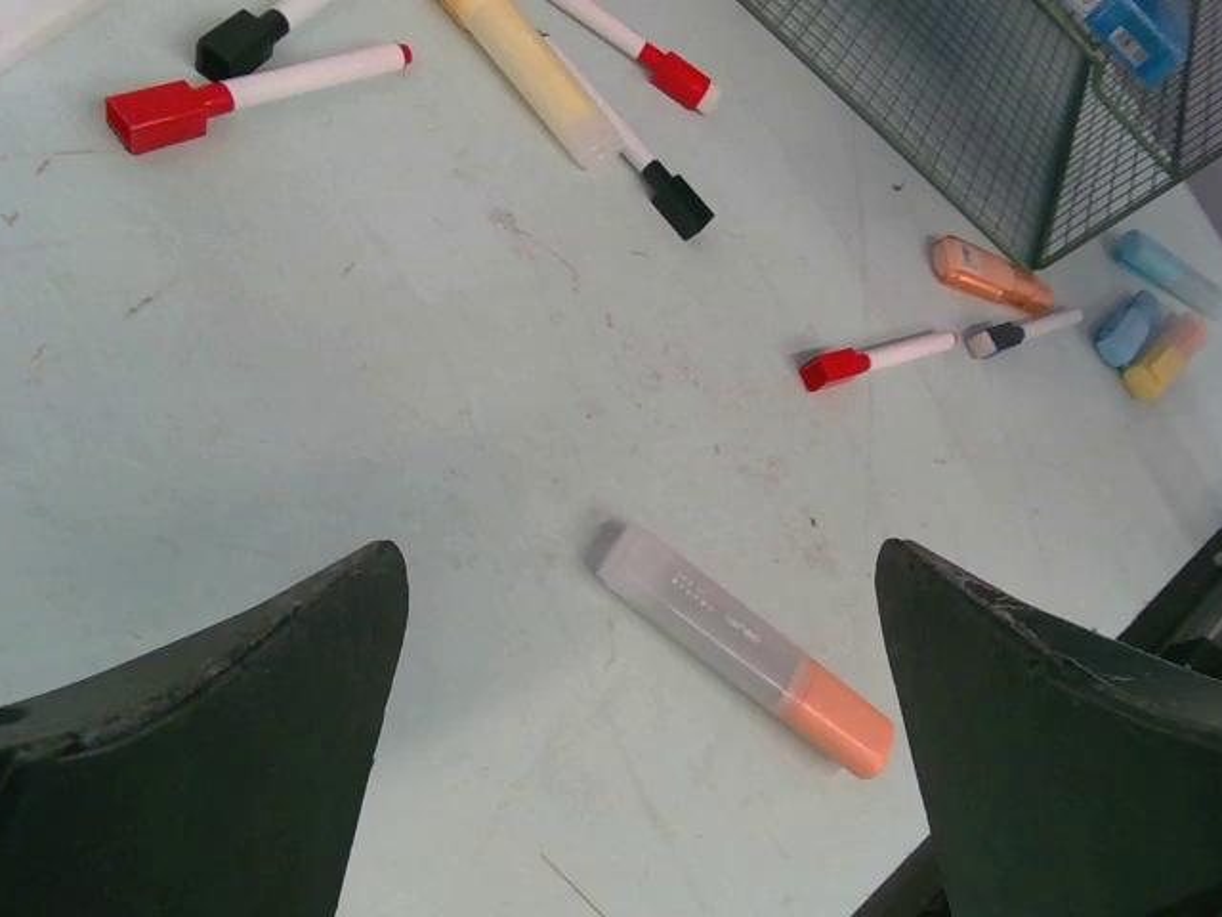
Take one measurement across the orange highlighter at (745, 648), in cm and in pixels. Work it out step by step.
Actual size: about 2.2 cm
Opposite edges: (724, 676), (765, 623)
Size in pixels = sqrt((765 - 724)^2 + (676 - 623)^2) = 67 px
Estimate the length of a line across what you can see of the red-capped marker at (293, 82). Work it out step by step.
Actual size: about 10.4 cm
Opposite edges: (113, 128), (411, 53)
Size in pixels = sqrt((411 - 113)^2 + (128 - 53)^2) = 307 px
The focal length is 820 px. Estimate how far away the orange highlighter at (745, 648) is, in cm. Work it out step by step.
Distance from the camera = focal length * actual size / size in pixels = 820 * 2.2 / 67 = 26.9 cm
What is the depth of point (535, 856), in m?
0.226
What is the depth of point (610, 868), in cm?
23.5
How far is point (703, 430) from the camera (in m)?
0.310
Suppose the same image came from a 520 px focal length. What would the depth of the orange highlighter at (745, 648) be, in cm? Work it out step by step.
Distance from the camera = focal length * actual size / size in pixels = 520 * 2.2 / 67 = 17.1 cm
